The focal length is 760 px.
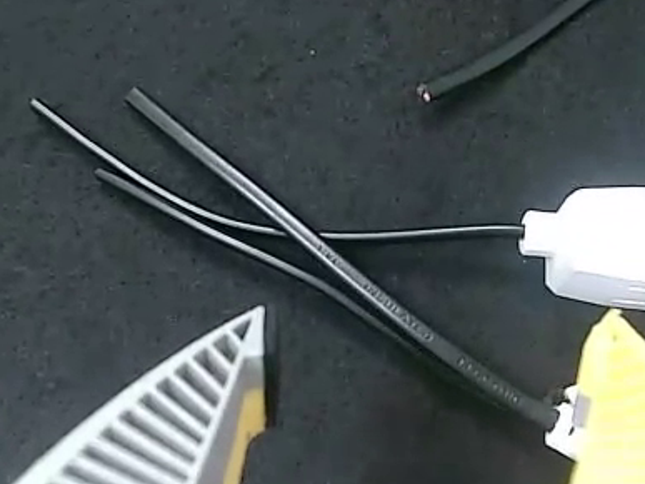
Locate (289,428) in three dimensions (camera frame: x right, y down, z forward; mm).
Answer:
(-8, 42, 174)

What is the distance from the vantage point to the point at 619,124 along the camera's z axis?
0.196 meters

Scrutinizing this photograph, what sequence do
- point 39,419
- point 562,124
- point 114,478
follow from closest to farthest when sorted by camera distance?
point 114,478, point 39,419, point 562,124

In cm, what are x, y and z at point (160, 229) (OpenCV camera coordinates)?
(-4.0, -0.3, 18.6)

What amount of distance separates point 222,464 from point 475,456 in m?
0.087

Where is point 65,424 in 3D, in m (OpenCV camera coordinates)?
(-0.058, 0.041, 0.174)

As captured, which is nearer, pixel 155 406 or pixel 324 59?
pixel 155 406

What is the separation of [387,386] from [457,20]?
0.099 metres

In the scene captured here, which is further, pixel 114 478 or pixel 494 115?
pixel 494 115

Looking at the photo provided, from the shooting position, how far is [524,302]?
18.2 cm

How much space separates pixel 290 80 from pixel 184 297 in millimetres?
63

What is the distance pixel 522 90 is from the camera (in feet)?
0.649

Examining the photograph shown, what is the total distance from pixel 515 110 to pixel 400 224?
0.143 feet

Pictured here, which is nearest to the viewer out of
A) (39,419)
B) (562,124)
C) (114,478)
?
(114,478)

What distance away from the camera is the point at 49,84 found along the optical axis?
196 mm

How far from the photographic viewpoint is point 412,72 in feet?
0.652

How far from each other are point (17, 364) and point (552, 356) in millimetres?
125

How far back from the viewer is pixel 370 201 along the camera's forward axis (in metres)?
0.189

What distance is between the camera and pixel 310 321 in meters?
0.180

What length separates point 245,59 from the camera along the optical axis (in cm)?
19.9

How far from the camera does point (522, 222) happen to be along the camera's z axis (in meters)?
0.187

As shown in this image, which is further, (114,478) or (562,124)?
(562,124)

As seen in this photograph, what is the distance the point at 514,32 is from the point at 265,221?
0.085 metres
